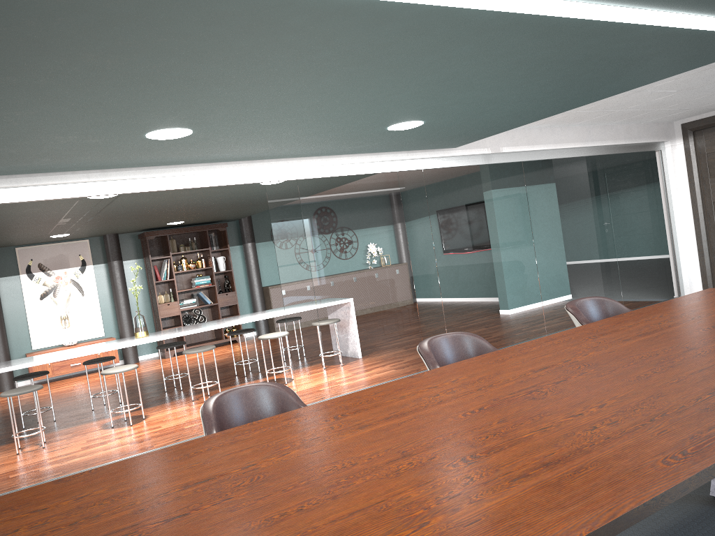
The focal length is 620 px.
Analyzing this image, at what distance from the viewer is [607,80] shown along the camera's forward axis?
3.70 meters

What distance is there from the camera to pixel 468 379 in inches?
93.8

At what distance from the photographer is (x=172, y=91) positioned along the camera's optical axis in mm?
2583

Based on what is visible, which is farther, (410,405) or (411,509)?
(410,405)

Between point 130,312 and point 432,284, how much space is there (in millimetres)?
5861

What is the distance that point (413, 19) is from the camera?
2165 millimetres

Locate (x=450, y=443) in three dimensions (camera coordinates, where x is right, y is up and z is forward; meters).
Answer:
(0.25, -0.48, 1.69)

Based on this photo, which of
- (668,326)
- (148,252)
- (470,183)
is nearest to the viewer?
(668,326)

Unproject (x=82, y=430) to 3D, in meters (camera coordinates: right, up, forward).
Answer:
(-2.50, -1.48, 5.63)

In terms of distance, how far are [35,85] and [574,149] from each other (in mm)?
5643

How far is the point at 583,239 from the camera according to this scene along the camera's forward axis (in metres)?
6.67

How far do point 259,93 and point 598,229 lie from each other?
5.06 metres

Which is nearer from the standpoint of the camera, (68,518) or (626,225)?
(68,518)

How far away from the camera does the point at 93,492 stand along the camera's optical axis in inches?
68.2

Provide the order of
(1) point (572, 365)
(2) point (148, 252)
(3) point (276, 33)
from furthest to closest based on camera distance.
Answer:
(2) point (148, 252) > (1) point (572, 365) > (3) point (276, 33)

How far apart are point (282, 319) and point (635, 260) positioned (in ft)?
13.9

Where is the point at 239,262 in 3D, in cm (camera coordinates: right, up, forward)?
(-206, 10, 1080)

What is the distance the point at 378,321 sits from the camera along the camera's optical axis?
17.4ft

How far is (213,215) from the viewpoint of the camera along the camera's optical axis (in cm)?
894

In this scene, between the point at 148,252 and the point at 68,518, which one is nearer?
the point at 68,518

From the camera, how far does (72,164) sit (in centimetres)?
378

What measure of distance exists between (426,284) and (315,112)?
2.54 metres

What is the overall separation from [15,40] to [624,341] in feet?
8.19
